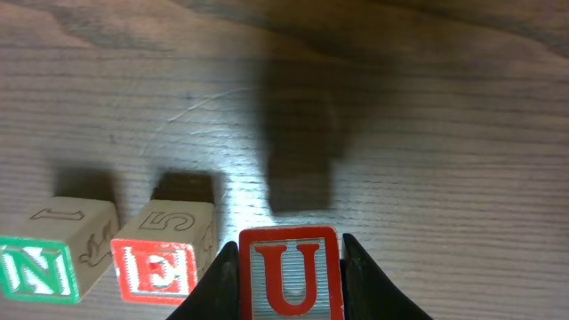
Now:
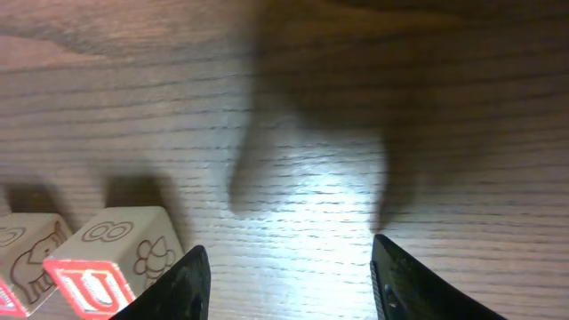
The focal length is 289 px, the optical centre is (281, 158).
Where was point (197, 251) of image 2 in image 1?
on the gripper
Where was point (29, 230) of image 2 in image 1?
[197, 216]
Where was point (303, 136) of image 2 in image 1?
[489, 146]
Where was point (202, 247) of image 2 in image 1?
on the gripper
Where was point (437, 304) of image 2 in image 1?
on the gripper
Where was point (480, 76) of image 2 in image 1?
out of view
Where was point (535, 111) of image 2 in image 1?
out of view
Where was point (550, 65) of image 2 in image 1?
out of view
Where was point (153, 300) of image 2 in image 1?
on the gripper
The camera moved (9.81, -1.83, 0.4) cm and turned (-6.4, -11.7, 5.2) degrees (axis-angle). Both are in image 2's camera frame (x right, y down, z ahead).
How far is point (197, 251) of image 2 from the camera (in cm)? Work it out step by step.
In image 1: it moves with the camera, so can't triangulate
Depth by eye ≈ 8.8 cm
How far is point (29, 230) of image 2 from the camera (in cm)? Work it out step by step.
In image 1: (197, 216)
Lens distortion: small
With the camera's turn undone = (197, 216) rotated by (6.4, 11.7, -5.2) degrees = (263, 186)
Parallax in x = 263 - 29 = 234 px
Pixels from centre = 263 - 281 = -18 px
Depth = (focal length * move right - pixels from centre * move ahead) / parallax = (289 * 9.81 - (-18) * 0.4) / 234 = (2835.09 - (-7.2)) / 234 = 2842.29 / 234 = 12.1 cm
